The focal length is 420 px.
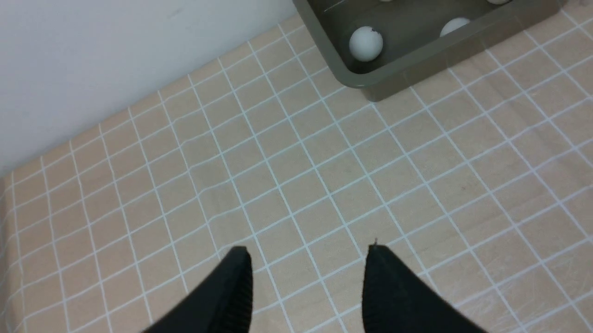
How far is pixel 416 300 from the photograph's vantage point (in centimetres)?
8.5

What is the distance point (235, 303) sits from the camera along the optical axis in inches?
3.75

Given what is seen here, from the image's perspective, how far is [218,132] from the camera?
0.538 metres

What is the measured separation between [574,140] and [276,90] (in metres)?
0.337

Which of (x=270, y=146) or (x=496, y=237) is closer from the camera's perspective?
(x=496, y=237)

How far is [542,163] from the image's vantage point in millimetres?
424

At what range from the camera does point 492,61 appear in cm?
48.1

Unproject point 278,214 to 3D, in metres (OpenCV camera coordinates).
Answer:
(-0.022, 0.048, 0.473)

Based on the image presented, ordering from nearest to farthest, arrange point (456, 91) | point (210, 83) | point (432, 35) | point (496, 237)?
point (496, 237)
point (456, 91)
point (432, 35)
point (210, 83)

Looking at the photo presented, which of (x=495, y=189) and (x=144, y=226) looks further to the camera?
(x=144, y=226)

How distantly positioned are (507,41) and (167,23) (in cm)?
40.8

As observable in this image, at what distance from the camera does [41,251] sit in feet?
1.743

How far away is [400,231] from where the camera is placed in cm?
43.2

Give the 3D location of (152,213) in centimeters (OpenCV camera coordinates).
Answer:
(-17.9, 5.2, 51.5)

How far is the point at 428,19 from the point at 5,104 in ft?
1.757

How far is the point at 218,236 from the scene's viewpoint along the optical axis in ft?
1.574

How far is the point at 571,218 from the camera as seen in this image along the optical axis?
0.397m

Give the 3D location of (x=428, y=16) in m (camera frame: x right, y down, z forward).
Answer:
(0.162, -0.193, 0.521)

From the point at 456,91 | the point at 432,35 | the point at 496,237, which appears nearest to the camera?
the point at 496,237

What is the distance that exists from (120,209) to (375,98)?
13.48 inches

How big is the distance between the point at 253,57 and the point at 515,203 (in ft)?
1.213

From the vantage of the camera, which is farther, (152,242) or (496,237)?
(152,242)

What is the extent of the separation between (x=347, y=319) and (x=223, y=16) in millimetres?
402
